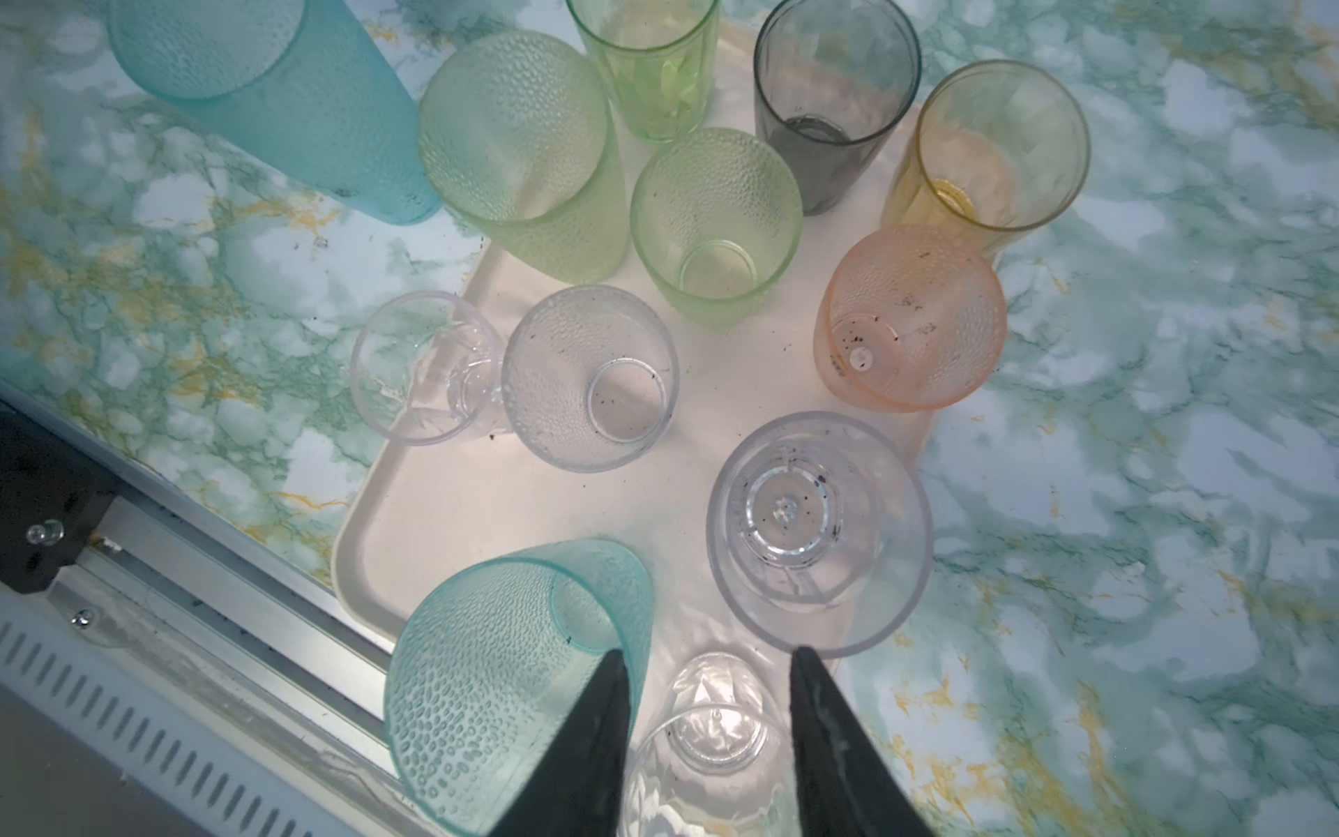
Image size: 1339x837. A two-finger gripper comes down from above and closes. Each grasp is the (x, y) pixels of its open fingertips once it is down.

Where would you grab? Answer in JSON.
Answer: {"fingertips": [[827, 477], [862, 409]]}

